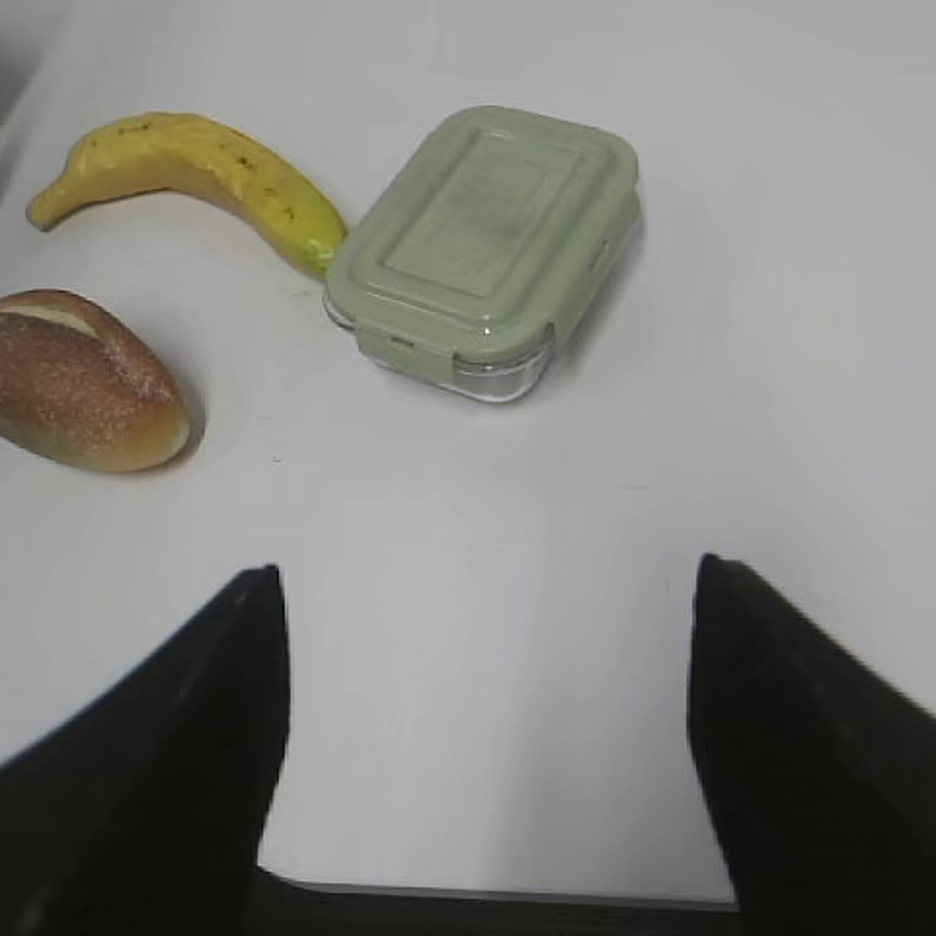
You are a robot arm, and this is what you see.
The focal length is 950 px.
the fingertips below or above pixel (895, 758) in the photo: above
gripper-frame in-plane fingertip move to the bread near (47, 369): left 167 mm, down 60 mm
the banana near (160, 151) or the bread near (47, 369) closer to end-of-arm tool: the bread
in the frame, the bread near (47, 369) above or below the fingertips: above
